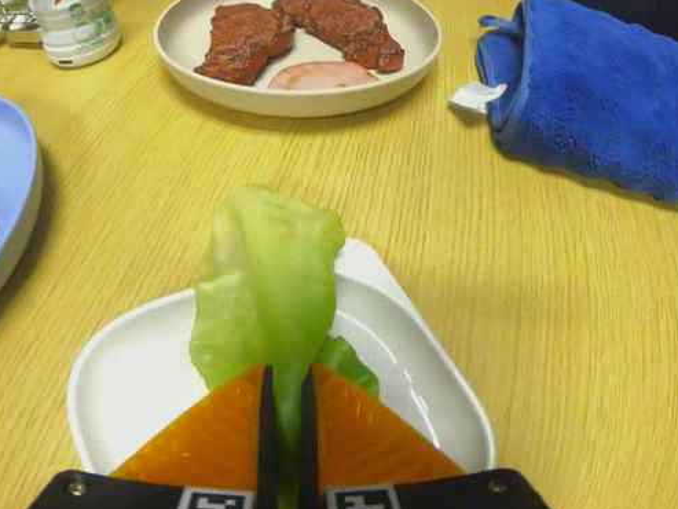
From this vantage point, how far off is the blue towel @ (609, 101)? The depth is 0.221 m.
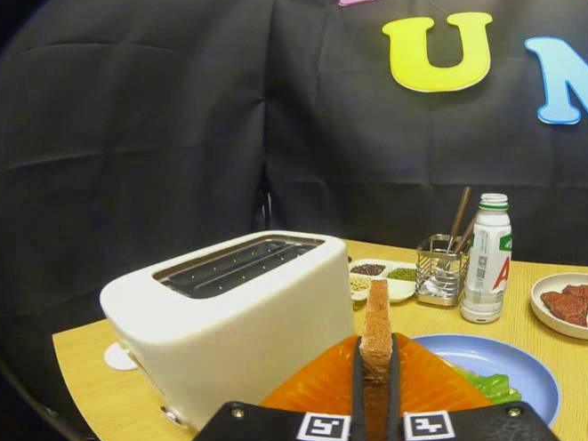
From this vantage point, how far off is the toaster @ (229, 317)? The depth is 0.160 m.
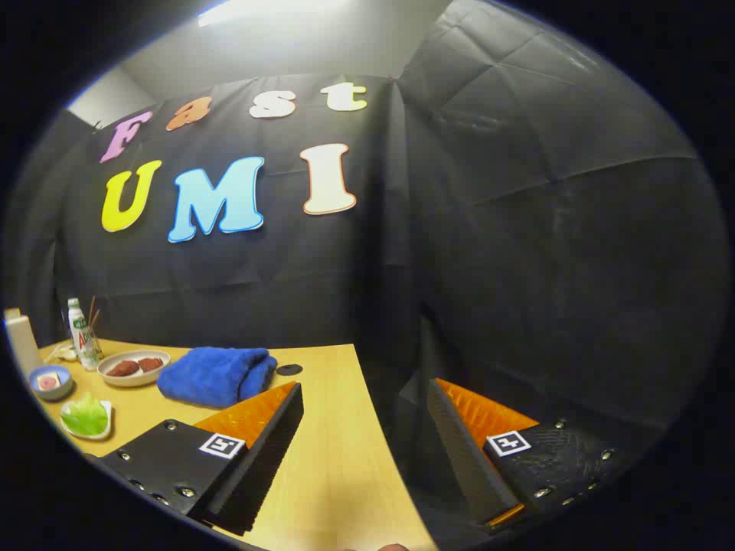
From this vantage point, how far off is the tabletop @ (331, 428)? The depth is 0.259 m.
